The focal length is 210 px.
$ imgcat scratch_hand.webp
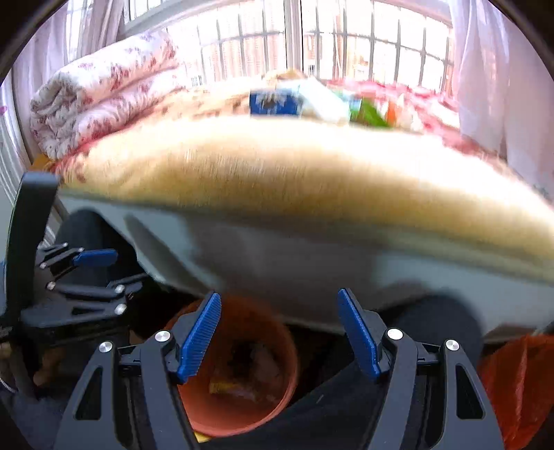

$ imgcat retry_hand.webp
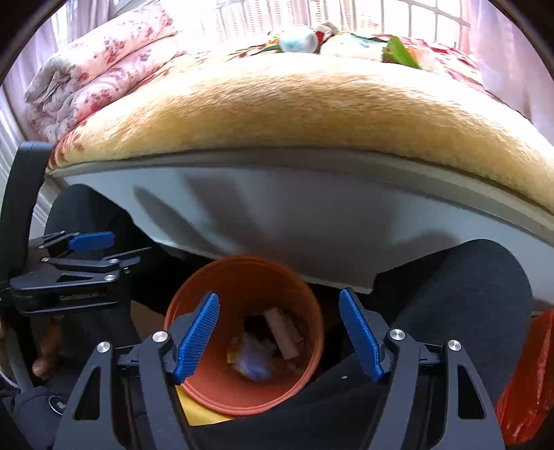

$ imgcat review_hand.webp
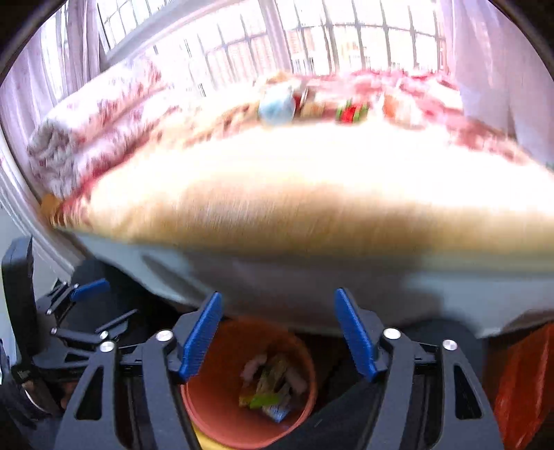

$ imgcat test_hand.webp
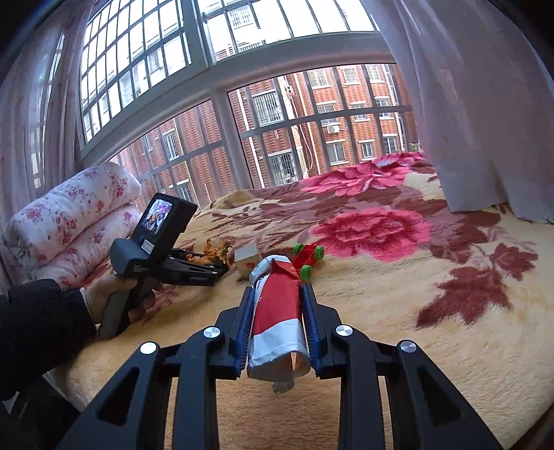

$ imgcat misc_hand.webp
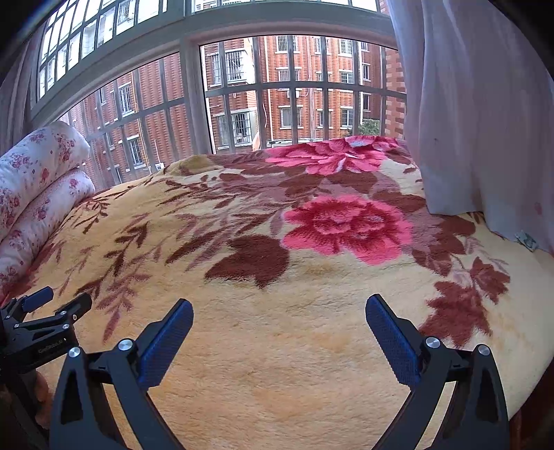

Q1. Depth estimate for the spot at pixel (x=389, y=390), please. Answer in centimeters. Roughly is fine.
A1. 11 cm

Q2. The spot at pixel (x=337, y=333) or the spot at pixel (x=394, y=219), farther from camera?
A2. the spot at pixel (x=394, y=219)

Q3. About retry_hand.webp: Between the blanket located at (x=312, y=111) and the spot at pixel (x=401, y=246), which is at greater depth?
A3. the spot at pixel (x=401, y=246)

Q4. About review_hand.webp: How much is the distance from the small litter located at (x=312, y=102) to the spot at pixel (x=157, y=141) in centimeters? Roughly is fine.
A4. 40 cm

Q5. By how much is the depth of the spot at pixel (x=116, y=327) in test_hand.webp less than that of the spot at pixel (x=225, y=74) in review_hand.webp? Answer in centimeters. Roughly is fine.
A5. 53 cm

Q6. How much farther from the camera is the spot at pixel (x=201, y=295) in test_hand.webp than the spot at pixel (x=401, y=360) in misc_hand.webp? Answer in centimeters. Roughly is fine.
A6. 21 cm

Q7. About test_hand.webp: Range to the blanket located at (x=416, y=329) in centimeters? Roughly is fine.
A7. 13 cm

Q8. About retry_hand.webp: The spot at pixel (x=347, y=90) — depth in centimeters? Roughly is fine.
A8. 11 cm

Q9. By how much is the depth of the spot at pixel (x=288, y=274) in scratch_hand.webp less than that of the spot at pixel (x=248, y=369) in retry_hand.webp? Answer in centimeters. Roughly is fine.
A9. 6 cm

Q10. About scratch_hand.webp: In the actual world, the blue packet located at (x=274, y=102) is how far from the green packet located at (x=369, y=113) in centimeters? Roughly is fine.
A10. 15 cm

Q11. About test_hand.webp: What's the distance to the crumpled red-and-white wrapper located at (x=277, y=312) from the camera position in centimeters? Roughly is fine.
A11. 10 cm

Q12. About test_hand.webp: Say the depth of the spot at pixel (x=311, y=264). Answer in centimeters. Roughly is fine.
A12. 28 cm

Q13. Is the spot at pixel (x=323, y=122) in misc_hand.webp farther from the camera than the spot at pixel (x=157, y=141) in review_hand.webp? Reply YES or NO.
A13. YES

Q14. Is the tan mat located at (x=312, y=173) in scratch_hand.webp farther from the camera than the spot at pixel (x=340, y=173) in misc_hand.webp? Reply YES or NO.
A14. NO

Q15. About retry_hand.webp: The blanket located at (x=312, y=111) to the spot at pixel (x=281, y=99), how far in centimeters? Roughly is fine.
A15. 2 cm

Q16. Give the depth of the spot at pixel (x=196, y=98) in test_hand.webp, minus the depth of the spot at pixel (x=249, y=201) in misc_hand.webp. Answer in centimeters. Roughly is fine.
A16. 17 cm

